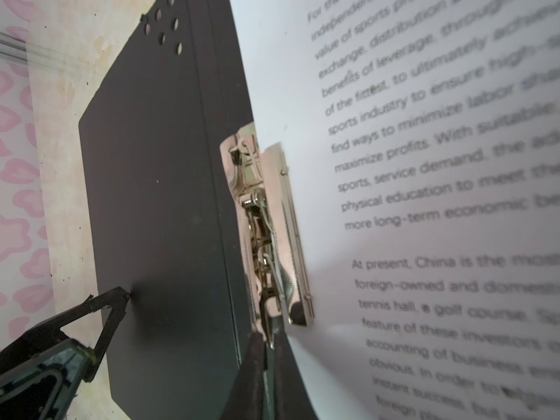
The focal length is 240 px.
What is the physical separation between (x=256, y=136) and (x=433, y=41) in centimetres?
6.7

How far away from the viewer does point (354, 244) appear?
0.265 ft

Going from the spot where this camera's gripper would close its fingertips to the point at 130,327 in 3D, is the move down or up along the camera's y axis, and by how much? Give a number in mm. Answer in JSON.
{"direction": "down", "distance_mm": 51}

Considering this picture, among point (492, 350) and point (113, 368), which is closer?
point (492, 350)

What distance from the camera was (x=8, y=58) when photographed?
0.477 metres

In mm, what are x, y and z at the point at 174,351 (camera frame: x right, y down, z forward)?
(-76, 95, 163)

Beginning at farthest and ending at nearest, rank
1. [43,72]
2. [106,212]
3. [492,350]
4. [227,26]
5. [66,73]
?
[43,72]
[66,73]
[106,212]
[227,26]
[492,350]

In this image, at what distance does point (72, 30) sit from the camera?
0.272 metres

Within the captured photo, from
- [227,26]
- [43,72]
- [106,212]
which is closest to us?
[227,26]

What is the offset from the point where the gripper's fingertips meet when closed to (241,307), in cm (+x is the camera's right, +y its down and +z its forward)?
(-1.4, -0.4, 2.5)

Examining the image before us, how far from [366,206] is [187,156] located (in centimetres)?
10.9

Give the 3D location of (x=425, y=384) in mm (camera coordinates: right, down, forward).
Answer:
(43, 49, 72)

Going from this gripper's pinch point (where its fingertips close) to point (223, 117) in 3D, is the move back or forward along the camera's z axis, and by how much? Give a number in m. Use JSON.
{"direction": "forward", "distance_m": 0.025}

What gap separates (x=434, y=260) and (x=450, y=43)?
0.177ft

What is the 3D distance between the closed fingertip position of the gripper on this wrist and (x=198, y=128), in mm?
109

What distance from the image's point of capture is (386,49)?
0.072 metres

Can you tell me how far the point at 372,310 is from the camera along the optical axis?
3.10 inches

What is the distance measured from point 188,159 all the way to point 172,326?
0.110 m

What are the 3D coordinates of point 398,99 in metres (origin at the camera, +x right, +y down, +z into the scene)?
(0.034, -0.030, 0.071)

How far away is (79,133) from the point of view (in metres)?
0.265

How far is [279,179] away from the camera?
96 millimetres

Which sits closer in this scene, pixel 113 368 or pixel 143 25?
pixel 143 25

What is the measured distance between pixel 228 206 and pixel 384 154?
3.01 inches

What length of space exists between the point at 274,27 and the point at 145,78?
0.393ft

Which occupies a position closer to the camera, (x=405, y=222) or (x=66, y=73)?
(x=405, y=222)

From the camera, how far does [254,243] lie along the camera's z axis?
0.106 metres

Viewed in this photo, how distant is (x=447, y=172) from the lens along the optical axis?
0.066 metres
